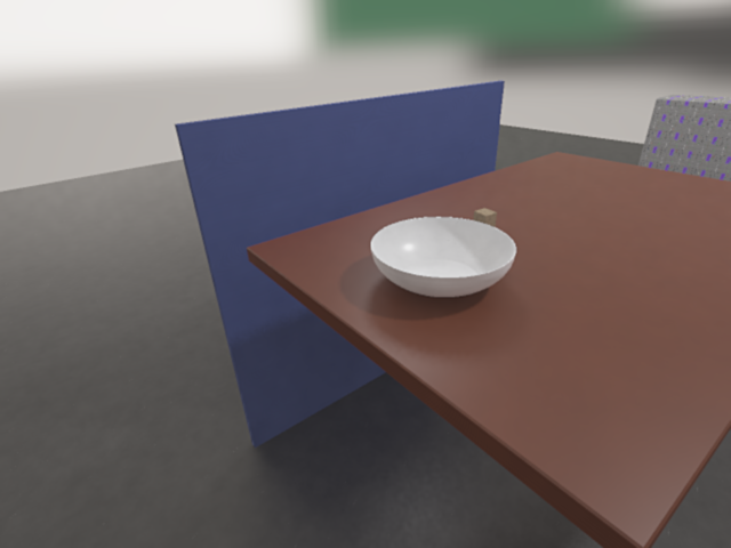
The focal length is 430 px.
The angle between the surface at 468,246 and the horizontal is 43 degrees.
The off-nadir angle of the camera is 61 degrees.
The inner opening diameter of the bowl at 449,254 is 8 in.
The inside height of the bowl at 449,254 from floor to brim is 2 in.
